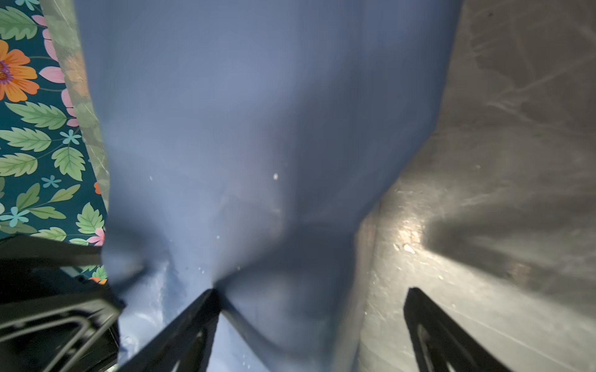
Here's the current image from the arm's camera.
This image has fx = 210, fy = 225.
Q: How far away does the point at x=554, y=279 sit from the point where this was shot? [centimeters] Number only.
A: 8.8
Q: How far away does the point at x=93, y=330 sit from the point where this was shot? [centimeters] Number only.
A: 10.6
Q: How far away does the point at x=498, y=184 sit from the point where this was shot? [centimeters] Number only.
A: 9.0
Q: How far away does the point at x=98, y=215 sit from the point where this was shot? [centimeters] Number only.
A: 55.7
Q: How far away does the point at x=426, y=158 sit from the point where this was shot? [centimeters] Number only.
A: 10.2
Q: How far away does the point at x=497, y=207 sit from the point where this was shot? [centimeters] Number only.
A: 9.2
